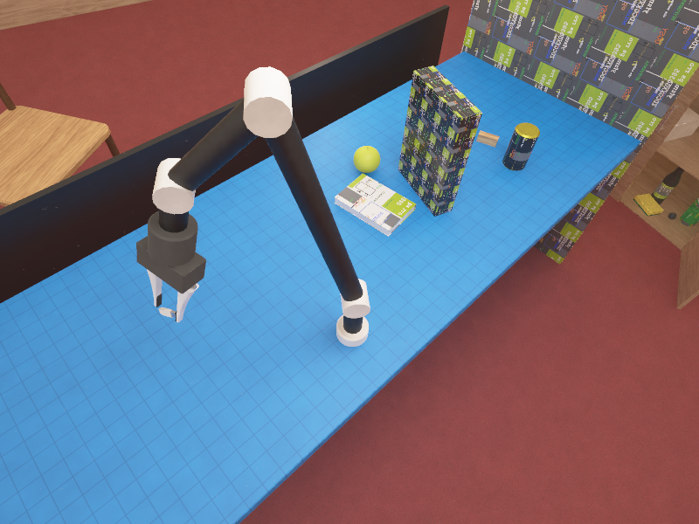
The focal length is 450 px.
[request] Tell me: the surface at (449,90) or the block located at (487,138), which is nearer the camera? Tell me briefly.
[reply] Closer: the surface at (449,90)
[request] How far is the surface at (448,175) from me, looking through this camera? Tell me briefly.
[reply] Around 41.5in.
[request] Between the can located at (521,146) and the book located at (375,204), how far is it? Tell me briefly.
[reply] Approximately 17.2in.
